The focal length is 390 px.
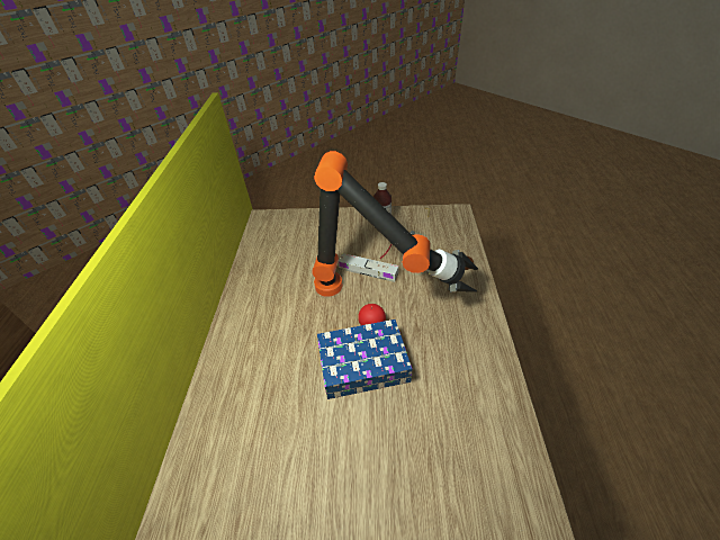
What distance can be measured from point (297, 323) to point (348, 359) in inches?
9.60

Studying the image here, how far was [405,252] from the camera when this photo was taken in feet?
3.220

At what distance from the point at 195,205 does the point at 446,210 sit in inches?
35.93

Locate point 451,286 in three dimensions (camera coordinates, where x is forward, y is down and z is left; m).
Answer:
(1.072, 0.045, -0.253)

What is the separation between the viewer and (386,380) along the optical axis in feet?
3.222

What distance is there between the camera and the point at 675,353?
2.001 metres

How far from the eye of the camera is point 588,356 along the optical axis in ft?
6.609

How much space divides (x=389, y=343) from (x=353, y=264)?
1.142 feet

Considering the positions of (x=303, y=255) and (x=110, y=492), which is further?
(x=303, y=255)

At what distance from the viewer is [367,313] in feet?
3.579

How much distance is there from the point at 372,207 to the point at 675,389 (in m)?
1.891

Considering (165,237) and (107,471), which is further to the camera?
(165,237)

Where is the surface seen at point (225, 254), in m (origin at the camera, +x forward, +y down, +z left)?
(1.301, -0.051, 0.451)

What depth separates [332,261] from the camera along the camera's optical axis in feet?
3.805

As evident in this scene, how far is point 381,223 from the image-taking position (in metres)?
0.959

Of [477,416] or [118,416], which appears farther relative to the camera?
[477,416]

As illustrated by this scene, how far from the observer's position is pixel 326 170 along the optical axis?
2.989ft
